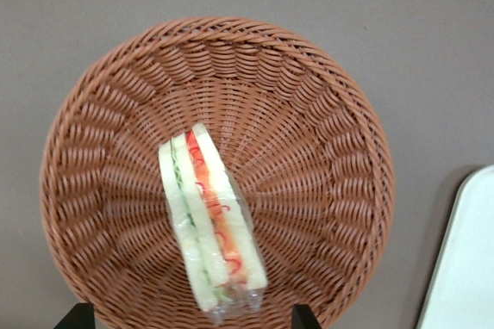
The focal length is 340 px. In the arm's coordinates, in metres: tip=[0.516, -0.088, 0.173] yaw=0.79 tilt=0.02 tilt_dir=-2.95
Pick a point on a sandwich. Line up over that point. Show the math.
Sandwich: pixel (210, 220)
Where the gripper would land: (202, 270)
Gap right in the image ≈ 0.006 m
Gap up in the image ≈ 0.030 m
Image right, in the arm's axes = (cos(yaw), sin(yaw)) = (cos(0.79), sin(0.79)) = (0.704, 0.710)
Image up, in the arm's axes = (-sin(yaw), cos(yaw)) = (-0.710, 0.704)
Move = gap right × image right + gap up × image up = 0.006 × (0.704, 0.710) + 0.030 × (-0.710, 0.704) = (-0.017, 0.025) m
Goal = tip + move = (0.516, -0.088) + (-0.017, 0.025) = (0.499, -0.063) m
Length of the move = √((-0.017)² + 0.025²) = 0.030 m
Lined up to begin with (within 0.02 m)? 0.030 ≥ 0.02, so no
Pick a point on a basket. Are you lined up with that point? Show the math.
Basket: pixel (313, 121)
Where the gripper would land: (202, 270)
Gap right in the image ≈ 0.095 m
Gap up in the image ≈ 0.102 m
Image right, in the arm's axes = (cos(yaw), sin(yaw)) = (cos(0.79), sin(0.79)) = (0.704, 0.710)
Image up, in the arm's axes = (-sin(yaw), cos(yaw)) = (-0.710, 0.704)
Move = gap right × image right + gap up × image up = 0.095 × (0.704, 0.710) + 0.102 × (-0.710, 0.704) = (-0.006, 0.139) m
Goal = tip + move = (0.516, -0.088) + (-0.006, 0.139) = (0.510, 0.051) m
Length of the move = √((-0.006)² + 0.139²) = 0.139 m
Lined up (within 0.02 m)? 0.139 ≥ 0.02, so no
